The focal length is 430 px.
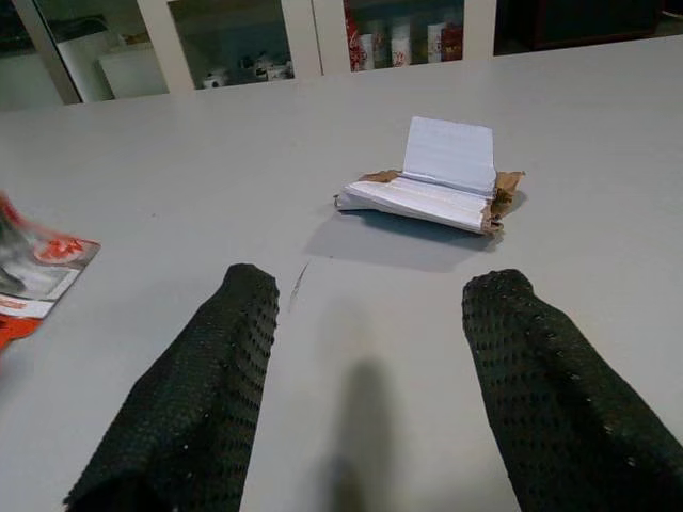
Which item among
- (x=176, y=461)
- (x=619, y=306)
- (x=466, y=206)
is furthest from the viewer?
(x=466, y=206)

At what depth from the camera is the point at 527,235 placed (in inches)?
9.02

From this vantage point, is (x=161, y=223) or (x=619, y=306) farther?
(x=161, y=223)

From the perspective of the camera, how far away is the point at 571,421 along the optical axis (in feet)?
0.203

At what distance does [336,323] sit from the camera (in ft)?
0.625

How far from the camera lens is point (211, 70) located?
0.937 meters

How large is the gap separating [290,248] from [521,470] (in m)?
0.184

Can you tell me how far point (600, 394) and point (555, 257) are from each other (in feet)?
0.542

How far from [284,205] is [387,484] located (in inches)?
7.58

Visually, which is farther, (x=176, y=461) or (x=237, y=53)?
(x=237, y=53)

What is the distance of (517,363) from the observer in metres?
0.076

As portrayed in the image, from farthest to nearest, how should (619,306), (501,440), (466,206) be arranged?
(466,206), (619,306), (501,440)

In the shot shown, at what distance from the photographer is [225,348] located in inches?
2.68

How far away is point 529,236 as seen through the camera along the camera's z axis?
8.97 inches

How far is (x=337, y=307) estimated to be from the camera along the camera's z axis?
19.9 centimetres

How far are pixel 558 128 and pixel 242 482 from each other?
0.340m

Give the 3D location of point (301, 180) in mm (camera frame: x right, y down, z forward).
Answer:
(-28, -51, 312)

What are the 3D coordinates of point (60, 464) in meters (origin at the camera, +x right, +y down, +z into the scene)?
(-0.098, 0.075, 0.152)

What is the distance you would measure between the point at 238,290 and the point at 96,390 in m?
0.132

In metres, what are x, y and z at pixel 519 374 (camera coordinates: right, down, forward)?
(0.031, 0.021, 0.075)

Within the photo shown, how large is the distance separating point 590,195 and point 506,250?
73mm

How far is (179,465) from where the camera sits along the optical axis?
56mm

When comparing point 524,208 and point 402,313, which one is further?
point 524,208
